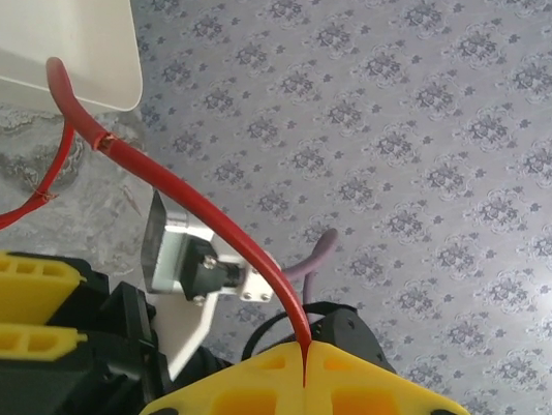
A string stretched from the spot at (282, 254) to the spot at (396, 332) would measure 21 centimetres.
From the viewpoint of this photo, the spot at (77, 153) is 47 centimetres away.
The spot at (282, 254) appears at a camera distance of 64 centimetres.
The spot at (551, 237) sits 53 centimetres from the camera.
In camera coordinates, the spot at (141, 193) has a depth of 58 centimetres.
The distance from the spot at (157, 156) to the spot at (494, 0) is 55 centimetres.
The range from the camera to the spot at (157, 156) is 69 centimetres.
